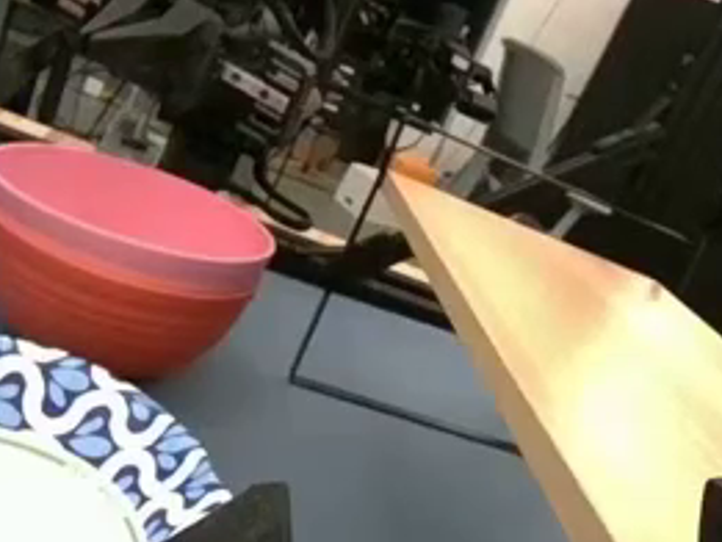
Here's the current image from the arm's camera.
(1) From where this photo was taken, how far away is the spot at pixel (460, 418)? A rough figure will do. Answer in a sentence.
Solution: The depth is 66 cm.
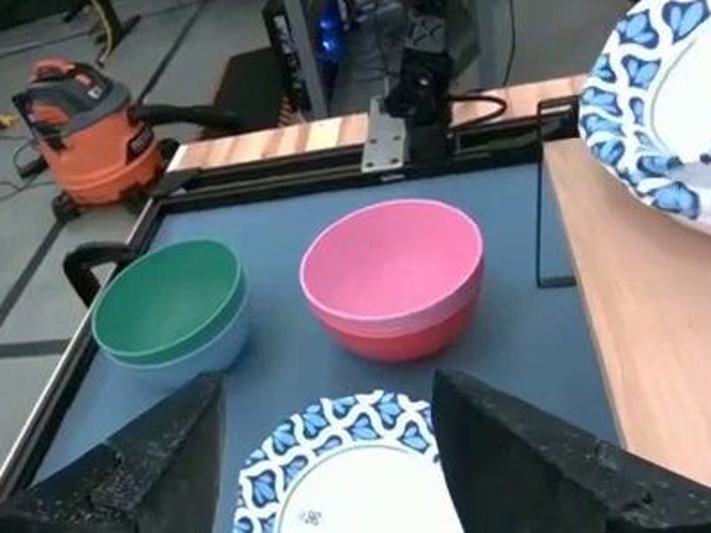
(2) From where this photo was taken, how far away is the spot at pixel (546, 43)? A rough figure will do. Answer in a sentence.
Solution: The depth is 291 cm.
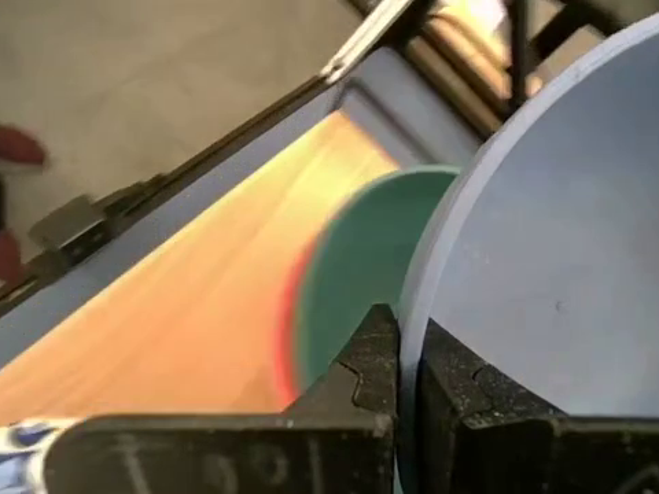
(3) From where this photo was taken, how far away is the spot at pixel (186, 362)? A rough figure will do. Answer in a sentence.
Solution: The depth is 24 cm.
